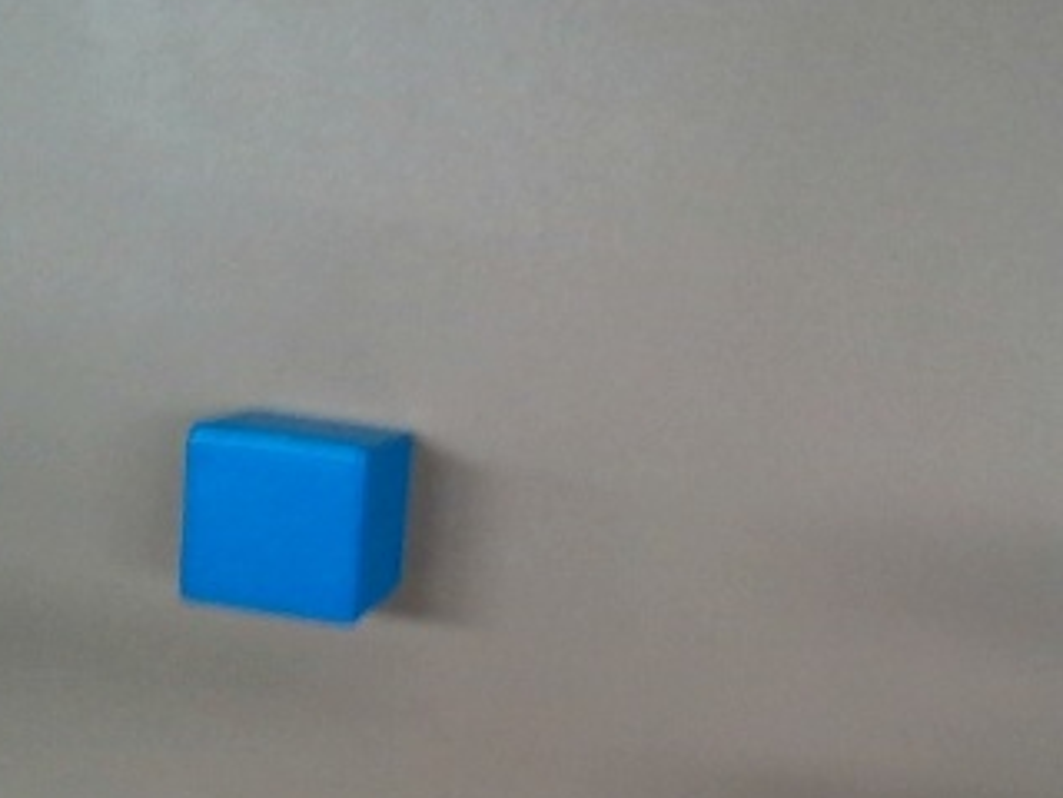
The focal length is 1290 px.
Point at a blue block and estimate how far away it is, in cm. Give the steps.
Position in the image: (290, 497)
Edge pixels: (185, 508), (403, 527)
Size in pixels = √((403 − 185)² + (527 − 508)²) = 219 px
Real size ≈ 6.1 cm
Distance from the camera = focal length × real size / size in pixels = 1290 × 6.1 / 219 = 35.9 cm
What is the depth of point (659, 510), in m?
0.387
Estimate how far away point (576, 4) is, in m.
0.355
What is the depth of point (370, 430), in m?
0.375
